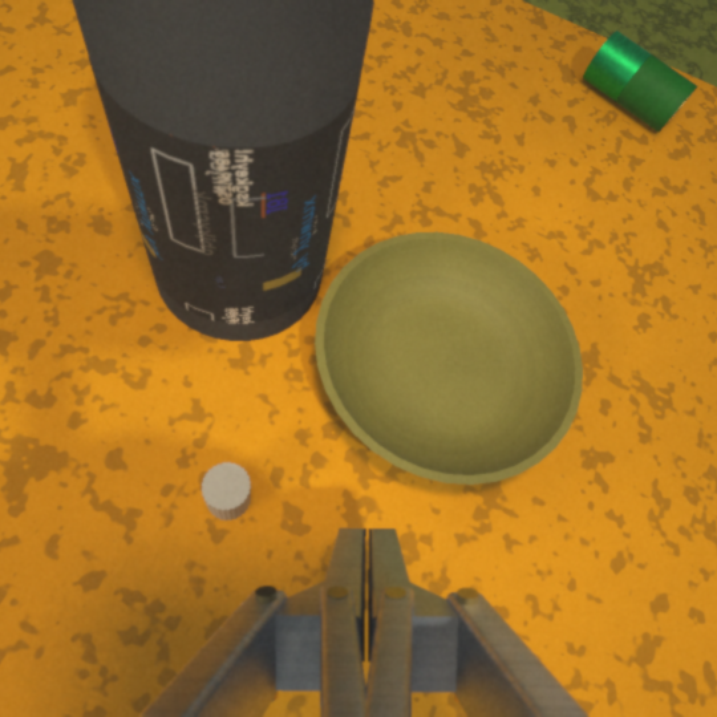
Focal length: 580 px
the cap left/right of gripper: left
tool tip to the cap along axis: 0.7 in
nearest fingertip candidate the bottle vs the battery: the bottle
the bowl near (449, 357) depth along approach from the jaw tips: 2.9 in
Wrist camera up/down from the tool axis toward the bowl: up
